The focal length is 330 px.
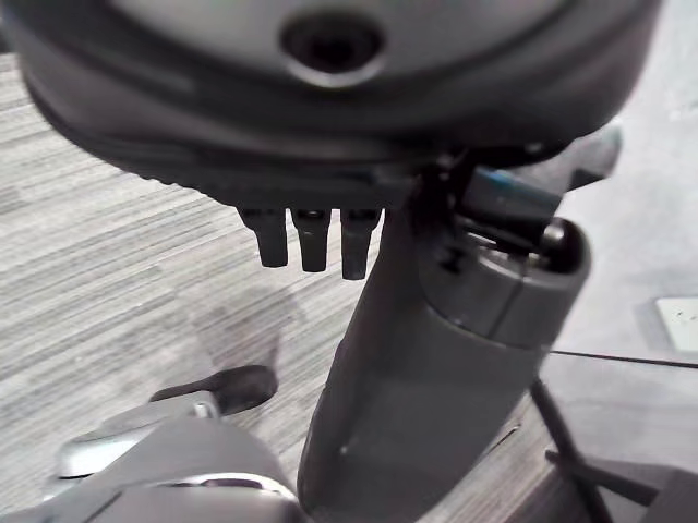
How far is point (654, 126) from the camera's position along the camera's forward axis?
0.382 m

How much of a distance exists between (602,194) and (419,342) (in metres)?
0.540

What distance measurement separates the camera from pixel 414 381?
0.249 ft

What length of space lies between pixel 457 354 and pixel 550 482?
91.3 centimetres

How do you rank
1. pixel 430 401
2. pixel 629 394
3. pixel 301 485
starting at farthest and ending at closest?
pixel 629 394
pixel 301 485
pixel 430 401

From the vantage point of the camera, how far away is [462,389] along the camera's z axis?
72mm

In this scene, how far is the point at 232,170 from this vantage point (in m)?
0.062

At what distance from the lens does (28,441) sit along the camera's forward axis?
0.473m

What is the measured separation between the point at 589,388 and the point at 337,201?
799 mm

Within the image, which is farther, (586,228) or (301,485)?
(586,228)

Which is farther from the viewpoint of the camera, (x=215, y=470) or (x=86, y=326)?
(x=86, y=326)

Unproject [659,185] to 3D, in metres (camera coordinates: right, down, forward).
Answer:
(0.384, -0.107, 0.406)

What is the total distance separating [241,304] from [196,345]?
10.1 centimetres

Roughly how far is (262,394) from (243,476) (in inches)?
19.15

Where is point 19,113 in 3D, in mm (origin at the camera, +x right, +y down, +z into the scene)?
(-521, -248, 507)

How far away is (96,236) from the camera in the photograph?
53.0 cm

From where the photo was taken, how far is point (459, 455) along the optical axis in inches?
3.58

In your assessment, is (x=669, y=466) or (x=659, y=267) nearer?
(x=659, y=267)

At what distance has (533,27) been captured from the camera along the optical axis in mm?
39

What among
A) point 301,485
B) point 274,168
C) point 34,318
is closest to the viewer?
point 274,168

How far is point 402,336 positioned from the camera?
0.215ft

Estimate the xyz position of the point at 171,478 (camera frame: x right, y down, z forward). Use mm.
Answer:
(-69, 81, 127)

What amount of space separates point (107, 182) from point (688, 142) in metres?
0.802
